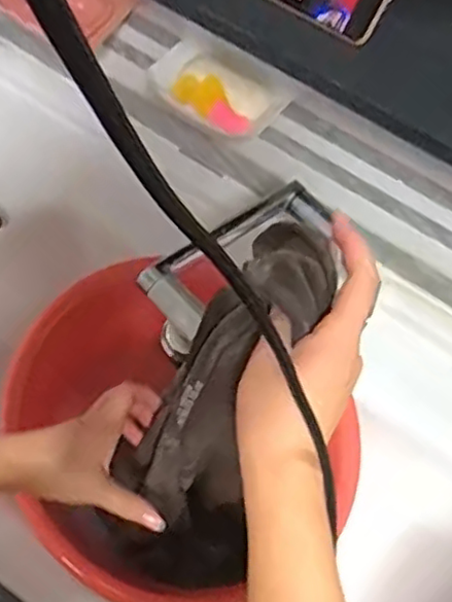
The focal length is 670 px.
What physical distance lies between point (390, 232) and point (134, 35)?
1.126 feet

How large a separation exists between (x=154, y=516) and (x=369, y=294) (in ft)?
0.763

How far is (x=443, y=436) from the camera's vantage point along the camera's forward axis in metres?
0.790

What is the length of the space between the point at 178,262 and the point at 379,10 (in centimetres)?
22.9

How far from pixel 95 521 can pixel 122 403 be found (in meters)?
0.191

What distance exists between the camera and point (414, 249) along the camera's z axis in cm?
72.7

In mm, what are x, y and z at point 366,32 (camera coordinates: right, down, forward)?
(99, -192, 550)

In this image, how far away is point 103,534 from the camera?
0.630m

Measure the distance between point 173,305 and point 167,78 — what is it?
0.261 metres

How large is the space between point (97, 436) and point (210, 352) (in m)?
0.117

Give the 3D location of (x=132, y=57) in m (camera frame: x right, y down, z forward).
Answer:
(-0.106, -0.260, 0.785)

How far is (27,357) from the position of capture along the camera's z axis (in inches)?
25.65

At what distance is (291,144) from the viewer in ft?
2.307

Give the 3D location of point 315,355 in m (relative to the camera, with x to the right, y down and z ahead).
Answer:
(0.046, 0.031, 0.361)

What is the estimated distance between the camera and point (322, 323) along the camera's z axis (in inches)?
14.50

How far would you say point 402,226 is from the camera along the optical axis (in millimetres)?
716

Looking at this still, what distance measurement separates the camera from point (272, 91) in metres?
0.691

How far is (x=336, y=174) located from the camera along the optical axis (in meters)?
0.718
